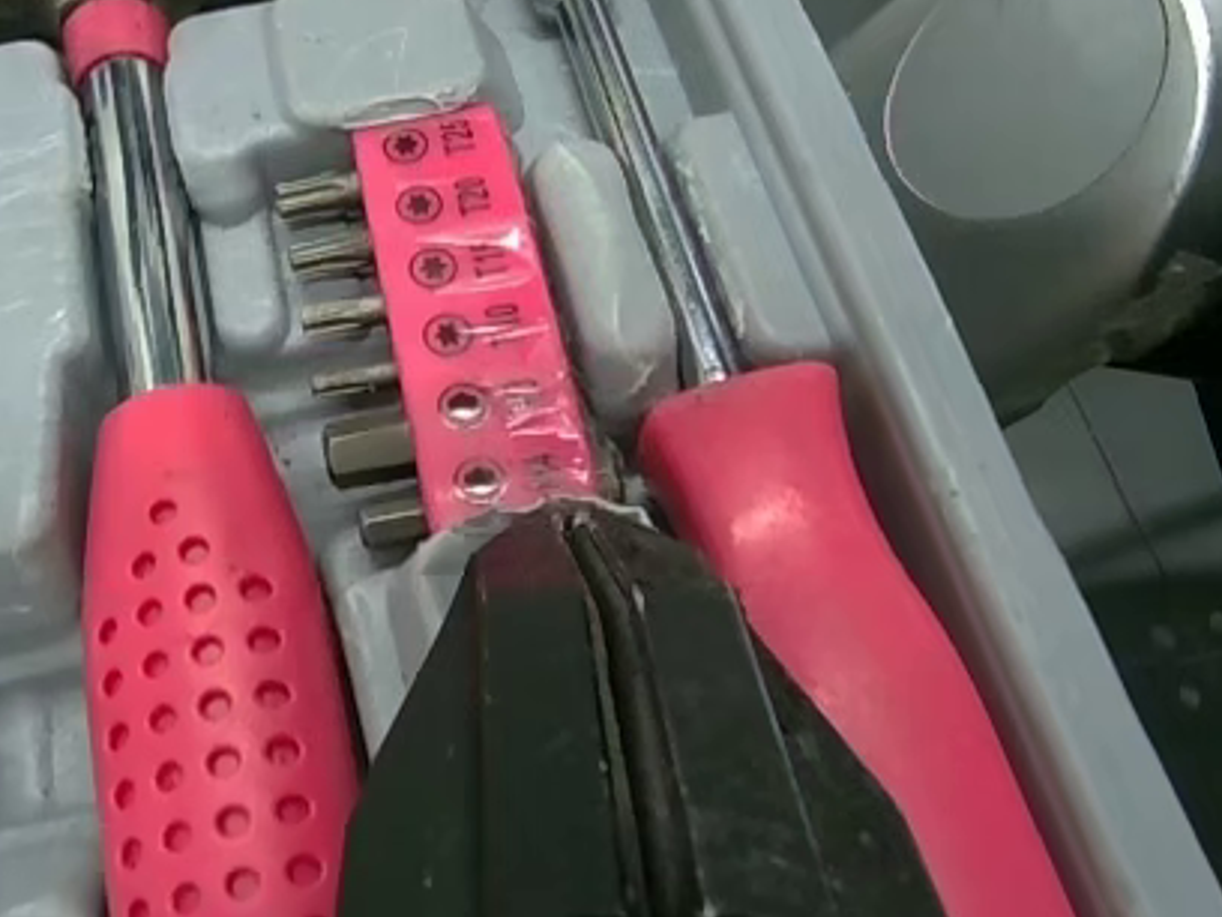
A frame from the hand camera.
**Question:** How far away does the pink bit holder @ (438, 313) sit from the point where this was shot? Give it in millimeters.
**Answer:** about 106 millimeters

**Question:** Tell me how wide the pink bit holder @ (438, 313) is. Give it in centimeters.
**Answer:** about 1.5 centimeters

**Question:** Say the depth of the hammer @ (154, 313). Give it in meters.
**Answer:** about 0.110 meters

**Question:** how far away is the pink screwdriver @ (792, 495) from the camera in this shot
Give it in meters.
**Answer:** about 0.092 meters

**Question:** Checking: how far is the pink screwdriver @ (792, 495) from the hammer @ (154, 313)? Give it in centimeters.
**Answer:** about 6.0 centimeters

